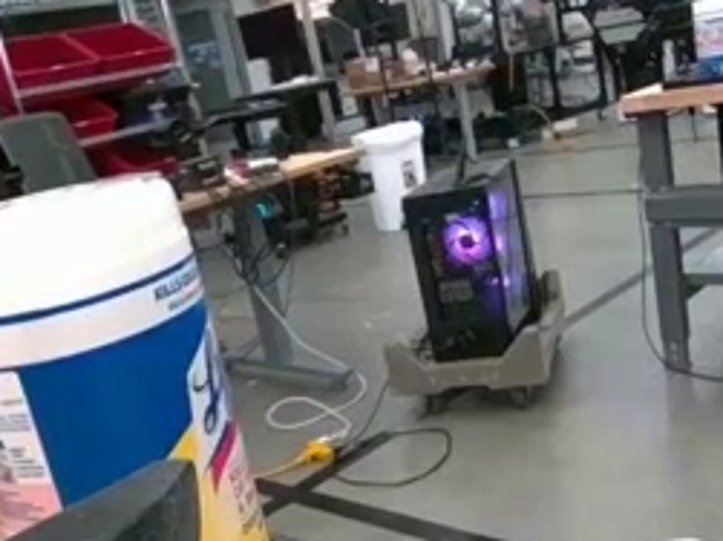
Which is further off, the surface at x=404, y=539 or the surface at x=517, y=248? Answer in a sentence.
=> Between the surface at x=404, y=539 and the surface at x=517, y=248, the one lying at greater depth is the surface at x=517, y=248.
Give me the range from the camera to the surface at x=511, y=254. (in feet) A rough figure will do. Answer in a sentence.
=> The surface at x=511, y=254 appears at a camera distance of 9 ft.
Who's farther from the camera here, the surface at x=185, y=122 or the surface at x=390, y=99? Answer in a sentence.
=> Looking at the surface at x=185, y=122 and the surface at x=390, y=99, the one further back is the surface at x=390, y=99.
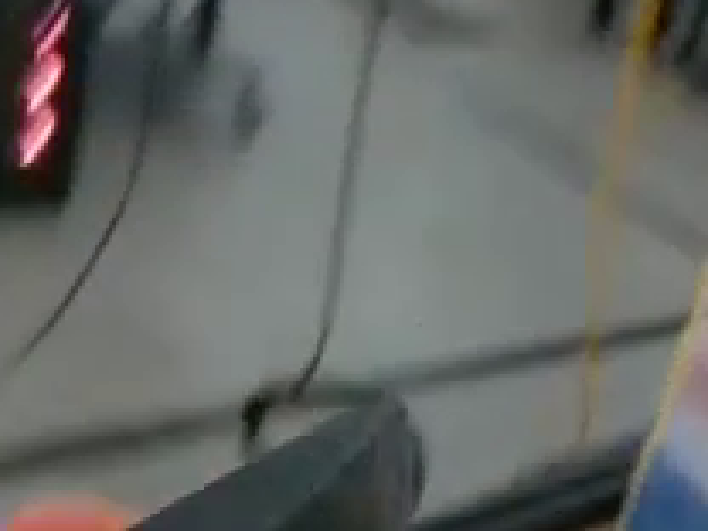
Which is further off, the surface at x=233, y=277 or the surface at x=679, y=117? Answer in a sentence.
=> Between the surface at x=233, y=277 and the surface at x=679, y=117, the one lying at greater depth is the surface at x=679, y=117.
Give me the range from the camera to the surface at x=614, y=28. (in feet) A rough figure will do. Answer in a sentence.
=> The surface at x=614, y=28 appears at a camera distance of 15 ft.
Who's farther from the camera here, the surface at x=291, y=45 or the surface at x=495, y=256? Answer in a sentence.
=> Looking at the surface at x=291, y=45 and the surface at x=495, y=256, the one further back is the surface at x=291, y=45.
